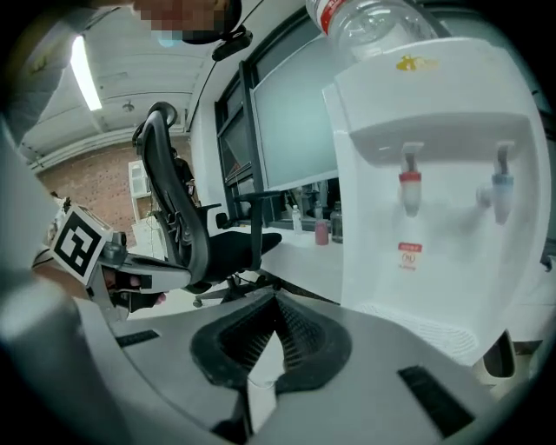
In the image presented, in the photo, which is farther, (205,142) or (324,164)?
(205,142)

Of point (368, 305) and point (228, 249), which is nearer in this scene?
point (368, 305)

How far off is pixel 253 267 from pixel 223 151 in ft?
6.392

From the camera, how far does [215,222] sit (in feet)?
6.336

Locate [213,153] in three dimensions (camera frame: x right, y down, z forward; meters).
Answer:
(-0.979, -1.115, 1.710)

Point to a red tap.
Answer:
[411,187]

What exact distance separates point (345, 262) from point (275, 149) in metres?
1.174

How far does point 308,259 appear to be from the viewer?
2.221ft

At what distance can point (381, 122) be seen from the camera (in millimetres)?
101

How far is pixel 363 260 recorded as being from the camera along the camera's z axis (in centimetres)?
17.9

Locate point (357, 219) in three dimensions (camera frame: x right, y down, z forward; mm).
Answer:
(112, -10, 167)

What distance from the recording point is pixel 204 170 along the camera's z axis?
1699mm

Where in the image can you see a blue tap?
(502, 185)

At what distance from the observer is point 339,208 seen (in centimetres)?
65.1

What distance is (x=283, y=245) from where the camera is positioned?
0.800 m

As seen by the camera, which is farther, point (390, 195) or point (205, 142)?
point (205, 142)

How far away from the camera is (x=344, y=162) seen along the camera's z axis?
15.9 centimetres

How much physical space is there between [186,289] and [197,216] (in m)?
0.322

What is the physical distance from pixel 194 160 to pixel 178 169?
8.180ft
